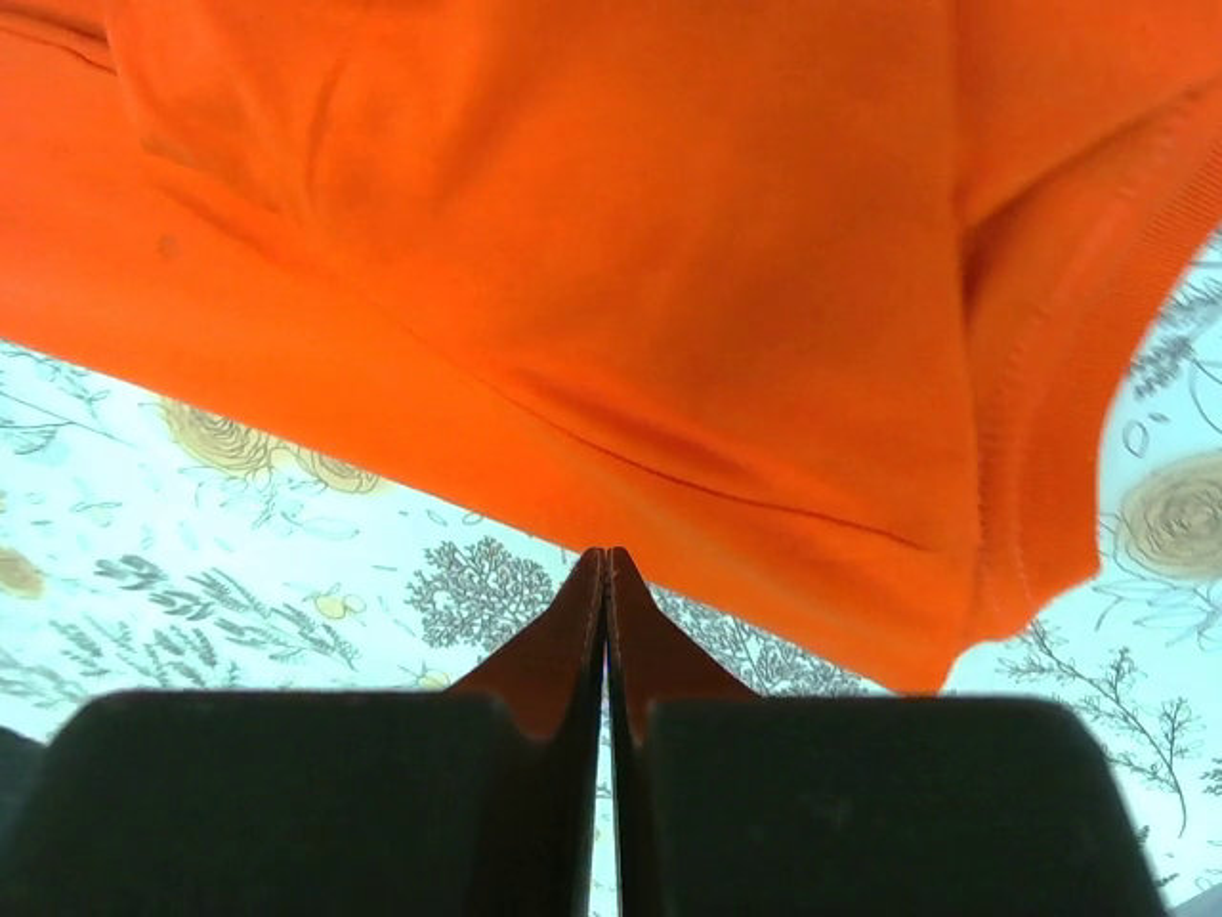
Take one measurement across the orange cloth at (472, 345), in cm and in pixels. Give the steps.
Physical size ≈ 30.2 cm
Endpoints: (27, 345), (1135, 345)
Size in pixels = 1135 - 27 = 1108 px
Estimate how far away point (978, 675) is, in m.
0.230
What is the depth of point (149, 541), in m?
0.269
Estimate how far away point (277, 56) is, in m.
0.156
